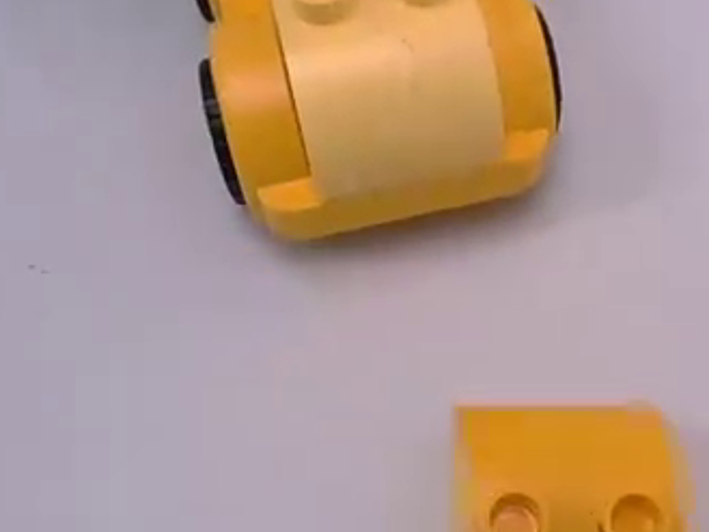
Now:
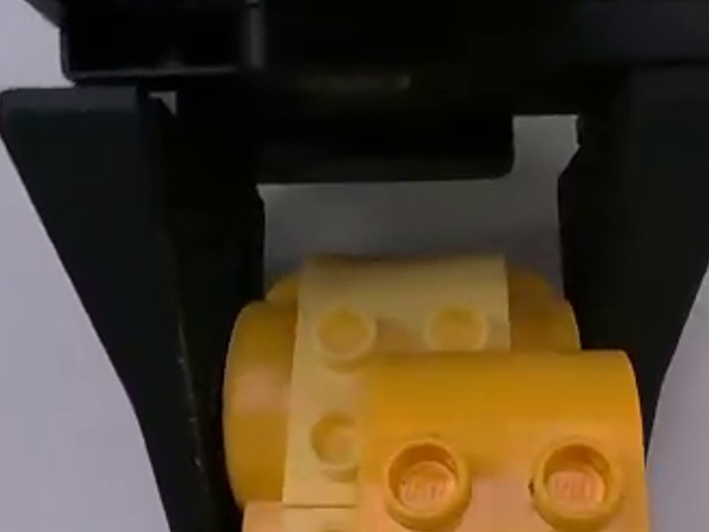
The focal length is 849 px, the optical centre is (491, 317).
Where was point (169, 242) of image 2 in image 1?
out of view
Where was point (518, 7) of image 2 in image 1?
out of view
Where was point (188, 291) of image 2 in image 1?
out of view
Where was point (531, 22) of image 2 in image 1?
out of view
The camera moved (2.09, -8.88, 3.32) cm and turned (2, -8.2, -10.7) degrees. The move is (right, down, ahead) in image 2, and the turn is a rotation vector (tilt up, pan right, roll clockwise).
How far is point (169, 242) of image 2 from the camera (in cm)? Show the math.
Same point in image 1: out of view, so can't triangulate
Estimated depth: about 11.1 cm
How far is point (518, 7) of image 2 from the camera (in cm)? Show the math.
Same point in image 1: out of view, so can't triangulate
Estimated depth: about 10.9 cm
